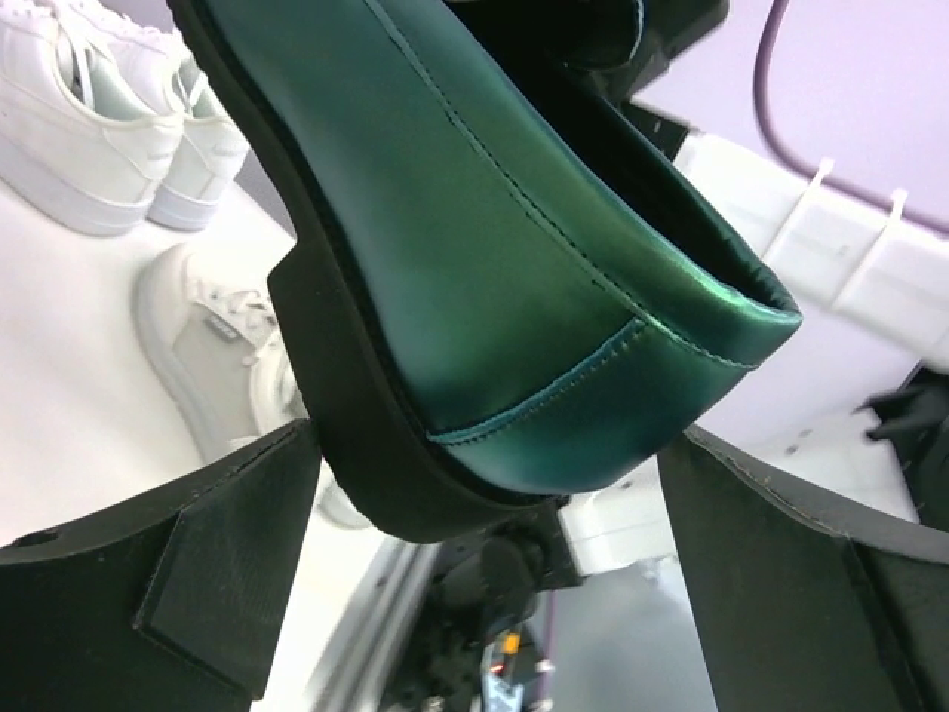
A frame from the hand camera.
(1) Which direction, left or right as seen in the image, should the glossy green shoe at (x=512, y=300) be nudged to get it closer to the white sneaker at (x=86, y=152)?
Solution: left
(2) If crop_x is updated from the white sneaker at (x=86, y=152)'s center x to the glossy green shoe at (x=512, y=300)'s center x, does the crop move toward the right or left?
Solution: right
